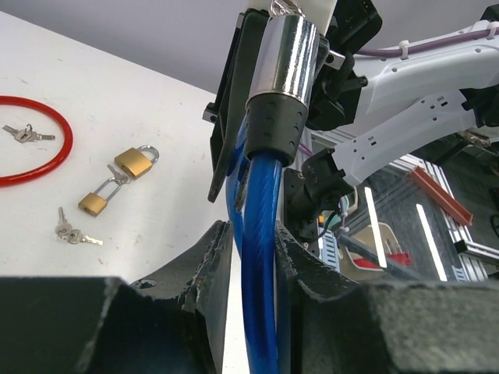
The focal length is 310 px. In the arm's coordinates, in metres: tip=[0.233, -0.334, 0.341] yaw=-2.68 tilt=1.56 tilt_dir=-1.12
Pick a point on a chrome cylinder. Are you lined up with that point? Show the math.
Chrome cylinder: pixel (284, 69)
Where the gripper would land, going straight down: (250, 227)
Offset right in the image ≈ -0.012 m (measured in the arm's xy plane; from this camera angle, the point appears right of the landing spot)
Offset up in the image ≈ 0.030 m
Image right, in the arm's axes = (cos(yaw), sin(yaw)) = (cos(-2.68), sin(-2.68)) = (-0.895, -0.445)
Image up, in the arm's axes = (-sin(yaw), cos(yaw)) = (0.445, -0.895)
Move = offset right × image right + offset up × image up = -0.012 × (-0.895, -0.445) + 0.030 × (0.445, -0.895) = (0.024, -0.022) m
Target = tip + move = (0.233, -0.334) + (0.024, -0.022) = (0.257, -0.356) m
Length of the move = √(0.024² + (-0.022)²) = 0.033 m
Lined up (within 0.02 m)? 0.033 ≥ 0.02, so no
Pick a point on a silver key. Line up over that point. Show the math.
Silver key: pixel (63, 229)
Where the gripper would land, going straight down: (250, 227)
Offset right in the image ≈ -0.155 m
Offset up in the image ≈ 0.136 m
Image right, in the arm's axes = (cos(yaw), sin(yaw)) = (cos(-2.68), sin(-2.68)) = (-0.895, -0.445)
Image up, in the arm's axes = (-sin(yaw), cos(yaw)) = (0.445, -0.895)
Move = offset right × image right + offset up × image up = -0.155 × (-0.895, -0.445) + 0.136 × (0.445, -0.895) = (0.199, -0.053) m
Target = tip + move = (0.233, -0.334) + (0.199, -0.053) = (0.432, -0.387) m
Length of the move = √(0.199² + (-0.053)²) = 0.206 m
Lined up to begin with (within 0.02 m)? 0.206 ≥ 0.02, so no
